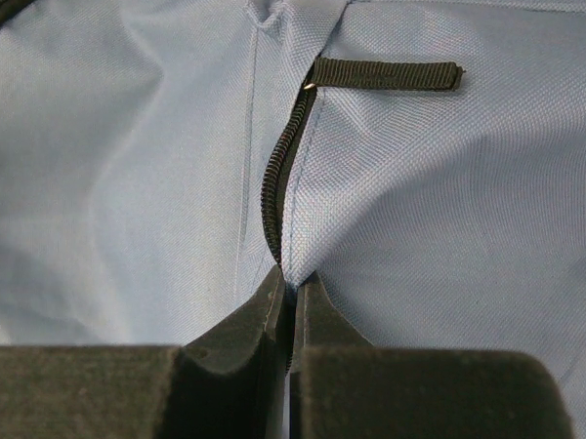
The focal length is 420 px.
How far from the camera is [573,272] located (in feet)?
0.55

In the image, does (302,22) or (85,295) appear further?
(85,295)

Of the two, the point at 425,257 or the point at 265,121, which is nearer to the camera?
the point at 425,257

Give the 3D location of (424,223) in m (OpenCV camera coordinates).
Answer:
(0.048, 0.002, 0.153)

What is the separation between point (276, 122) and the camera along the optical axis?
19.4cm

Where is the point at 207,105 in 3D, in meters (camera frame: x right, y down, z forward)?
(-0.042, -0.057, 0.213)

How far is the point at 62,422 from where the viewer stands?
0.03 metres

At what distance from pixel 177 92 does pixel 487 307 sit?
18.0 centimetres

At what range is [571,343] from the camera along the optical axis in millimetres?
175

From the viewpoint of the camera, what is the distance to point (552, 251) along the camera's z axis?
164 millimetres

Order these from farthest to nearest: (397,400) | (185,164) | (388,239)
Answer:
(185,164) > (388,239) > (397,400)

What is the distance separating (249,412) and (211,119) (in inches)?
7.04

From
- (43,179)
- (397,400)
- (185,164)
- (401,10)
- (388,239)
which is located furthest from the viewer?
(43,179)

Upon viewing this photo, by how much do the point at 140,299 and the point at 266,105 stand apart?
129mm

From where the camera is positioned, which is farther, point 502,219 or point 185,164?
point 185,164

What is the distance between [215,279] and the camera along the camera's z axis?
214 mm

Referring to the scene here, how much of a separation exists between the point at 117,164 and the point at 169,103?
0.05m

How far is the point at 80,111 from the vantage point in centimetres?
23.2

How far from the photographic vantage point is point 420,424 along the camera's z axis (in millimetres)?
29

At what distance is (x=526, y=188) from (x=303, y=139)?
0.280 feet

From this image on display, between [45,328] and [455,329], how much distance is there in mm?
238

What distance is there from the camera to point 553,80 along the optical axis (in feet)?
0.48

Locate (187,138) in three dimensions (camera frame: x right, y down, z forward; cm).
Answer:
(-5.4, -4.1, 21.8)
